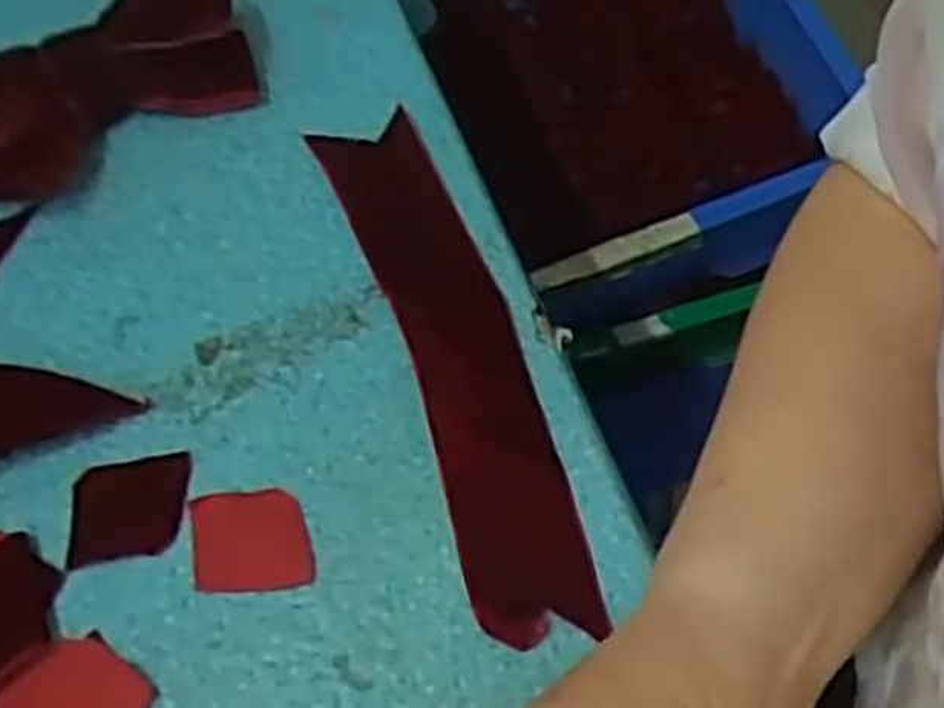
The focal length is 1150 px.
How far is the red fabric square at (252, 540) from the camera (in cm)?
35.0
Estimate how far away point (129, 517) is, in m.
0.354
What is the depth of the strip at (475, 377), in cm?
38.9
